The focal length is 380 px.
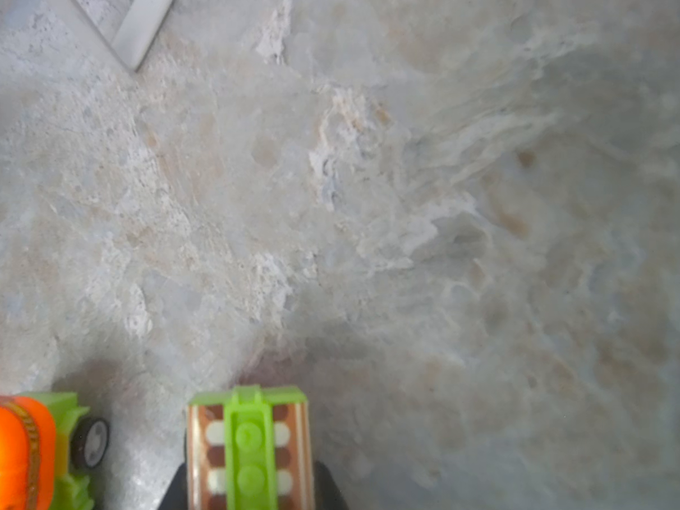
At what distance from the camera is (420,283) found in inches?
4.39

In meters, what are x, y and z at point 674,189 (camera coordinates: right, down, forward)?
(0.082, -0.015, 0.120)

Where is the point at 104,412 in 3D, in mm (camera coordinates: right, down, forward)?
(-69, 44, 98)

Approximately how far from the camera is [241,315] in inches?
4.17

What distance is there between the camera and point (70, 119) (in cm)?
10.9

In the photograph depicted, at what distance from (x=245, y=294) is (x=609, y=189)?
10.0 cm

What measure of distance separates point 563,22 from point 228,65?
95 mm

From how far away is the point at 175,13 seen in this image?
0.383ft

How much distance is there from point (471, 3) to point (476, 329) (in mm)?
87

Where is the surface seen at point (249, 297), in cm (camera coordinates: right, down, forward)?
(-2.7, 1.2, 10.7)

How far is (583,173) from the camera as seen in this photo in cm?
11.9

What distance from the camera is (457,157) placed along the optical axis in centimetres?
11.7

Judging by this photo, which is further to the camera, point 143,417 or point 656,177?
point 656,177

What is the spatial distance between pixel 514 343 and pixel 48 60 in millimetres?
165

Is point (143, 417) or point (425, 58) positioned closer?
point (143, 417)

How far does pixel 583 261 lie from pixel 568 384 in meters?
0.030

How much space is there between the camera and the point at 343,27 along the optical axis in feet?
0.393

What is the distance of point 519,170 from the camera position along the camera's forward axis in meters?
0.118

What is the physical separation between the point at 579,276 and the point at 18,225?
0.165 meters

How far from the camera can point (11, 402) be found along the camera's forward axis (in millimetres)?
72
